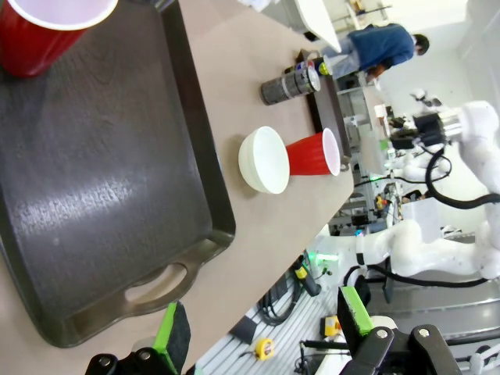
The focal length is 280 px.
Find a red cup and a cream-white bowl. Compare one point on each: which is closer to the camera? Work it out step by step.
Red cup: pixel (315, 155), depth ≈ 50.2 cm
Cream-white bowl: pixel (262, 156), depth ≈ 44.8 cm
Depths: 44.8 < 50.2
Closer: cream-white bowl
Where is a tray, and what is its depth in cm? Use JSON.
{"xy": [113, 191], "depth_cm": 27.9}
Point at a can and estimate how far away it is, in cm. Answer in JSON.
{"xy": [295, 83], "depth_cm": 50.6}
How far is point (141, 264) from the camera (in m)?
0.299
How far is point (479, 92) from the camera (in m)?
2.814
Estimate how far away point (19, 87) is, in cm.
19.0
